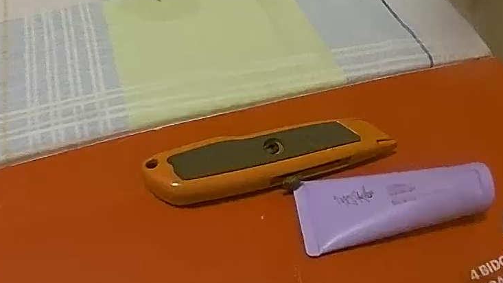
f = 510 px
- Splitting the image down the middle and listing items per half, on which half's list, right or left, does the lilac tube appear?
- Right.
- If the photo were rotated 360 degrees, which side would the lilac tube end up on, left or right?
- Right.
